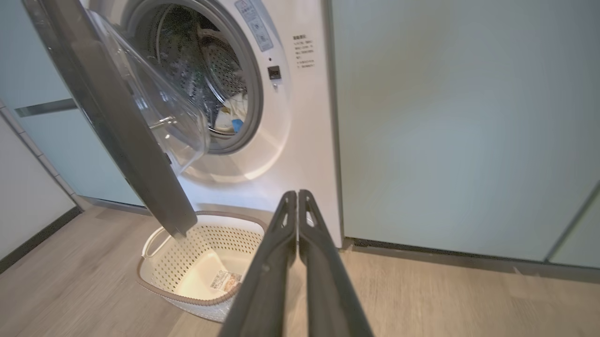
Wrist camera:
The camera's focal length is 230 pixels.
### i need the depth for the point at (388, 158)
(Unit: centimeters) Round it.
In camera coordinates, the point at (388, 158) has a depth of 41 cm.

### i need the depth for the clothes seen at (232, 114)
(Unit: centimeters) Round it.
In camera coordinates, the clothes seen at (232, 114) has a depth of 62 cm.

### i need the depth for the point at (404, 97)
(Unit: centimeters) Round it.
In camera coordinates, the point at (404, 97) has a depth of 34 cm.

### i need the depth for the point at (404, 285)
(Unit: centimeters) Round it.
In camera coordinates, the point at (404, 285) has a depth of 53 cm.

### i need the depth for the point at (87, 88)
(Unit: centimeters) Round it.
In camera coordinates, the point at (87, 88) has a depth of 18 cm.

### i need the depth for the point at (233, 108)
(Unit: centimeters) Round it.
In camera coordinates, the point at (233, 108) has a depth of 61 cm.

